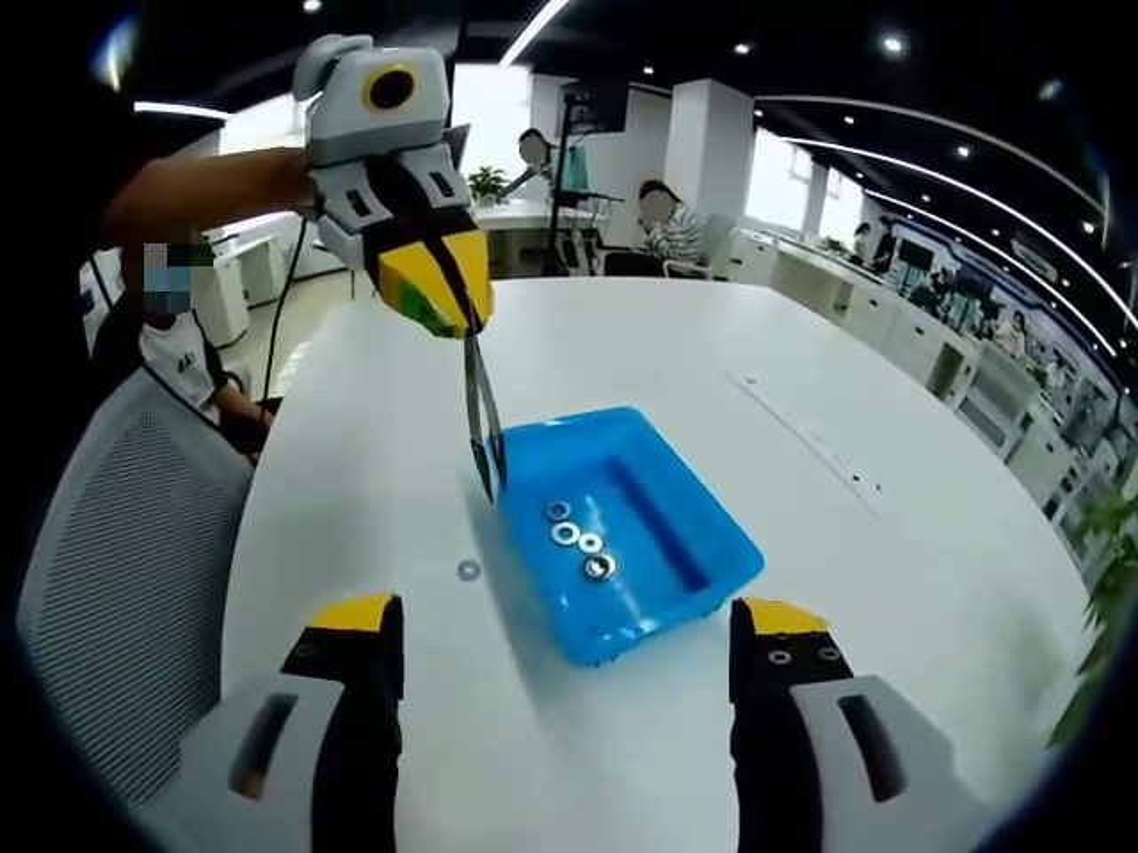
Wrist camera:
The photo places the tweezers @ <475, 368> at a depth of 0.15m.
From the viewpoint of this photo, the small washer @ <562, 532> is 0.26m away.
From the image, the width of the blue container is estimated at 0.13m.
